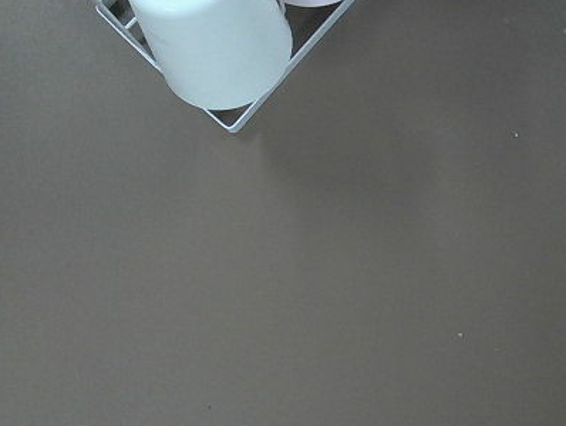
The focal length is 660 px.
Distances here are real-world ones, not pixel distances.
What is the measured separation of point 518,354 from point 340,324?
0.114 metres

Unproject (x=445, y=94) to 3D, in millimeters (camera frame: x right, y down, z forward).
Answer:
(110, -79, 440)

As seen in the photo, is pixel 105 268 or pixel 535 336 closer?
pixel 535 336

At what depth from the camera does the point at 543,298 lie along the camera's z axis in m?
0.420

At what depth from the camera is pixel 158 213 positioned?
457 mm

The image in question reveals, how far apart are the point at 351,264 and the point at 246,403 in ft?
0.374

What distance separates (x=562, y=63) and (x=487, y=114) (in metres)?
0.061

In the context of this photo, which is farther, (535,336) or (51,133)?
(51,133)

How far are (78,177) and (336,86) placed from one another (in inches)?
7.48

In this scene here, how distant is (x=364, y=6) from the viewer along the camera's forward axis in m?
0.452

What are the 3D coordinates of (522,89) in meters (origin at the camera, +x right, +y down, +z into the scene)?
(0.160, -0.082, 0.434)

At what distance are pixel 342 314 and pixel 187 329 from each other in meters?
0.104

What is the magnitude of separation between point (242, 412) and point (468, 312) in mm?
160

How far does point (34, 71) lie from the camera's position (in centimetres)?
47.7

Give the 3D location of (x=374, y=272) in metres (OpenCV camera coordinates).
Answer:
(0.060, 0.039, 0.435)

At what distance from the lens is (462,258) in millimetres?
429

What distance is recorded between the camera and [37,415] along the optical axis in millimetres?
454

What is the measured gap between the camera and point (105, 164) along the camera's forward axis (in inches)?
18.29

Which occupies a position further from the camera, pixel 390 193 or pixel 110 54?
pixel 110 54

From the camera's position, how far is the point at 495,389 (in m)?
0.419

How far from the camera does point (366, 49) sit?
449 mm
